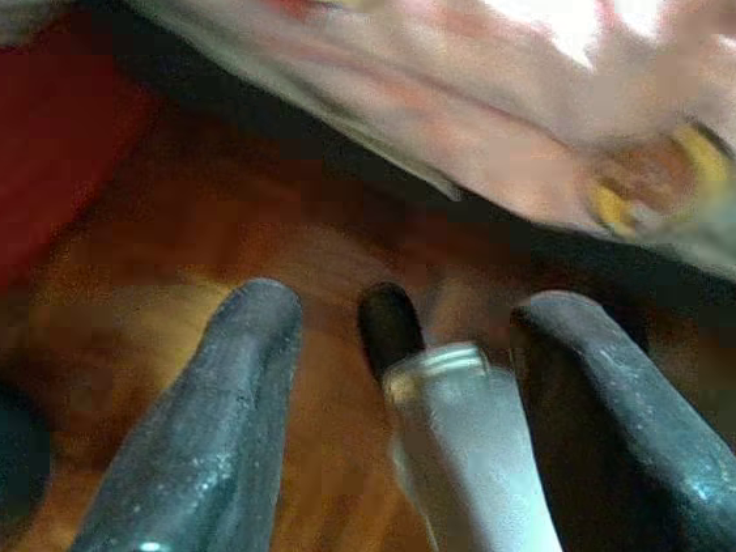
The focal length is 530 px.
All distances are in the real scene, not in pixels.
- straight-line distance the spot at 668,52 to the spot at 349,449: 0.55 m
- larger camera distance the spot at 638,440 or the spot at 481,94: The spot at 481,94
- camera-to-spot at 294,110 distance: 0.40 m
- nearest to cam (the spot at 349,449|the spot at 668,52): The spot at 668,52
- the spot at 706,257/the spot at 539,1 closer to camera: The spot at 539,1
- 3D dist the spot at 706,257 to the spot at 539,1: 0.18 m
